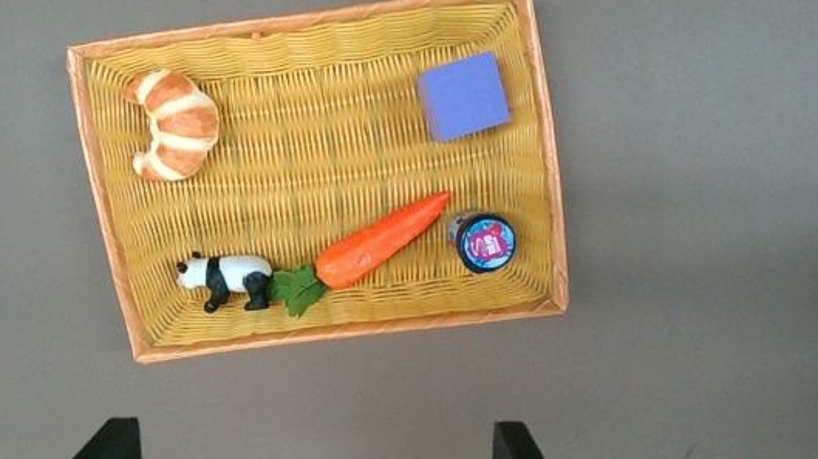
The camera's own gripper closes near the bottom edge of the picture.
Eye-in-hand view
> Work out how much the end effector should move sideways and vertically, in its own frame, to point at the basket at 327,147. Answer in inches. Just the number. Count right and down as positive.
-0.7, -4.1
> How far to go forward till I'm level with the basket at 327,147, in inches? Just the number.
16.5
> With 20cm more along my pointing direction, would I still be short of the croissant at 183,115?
Yes.
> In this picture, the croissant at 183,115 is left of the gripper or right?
left
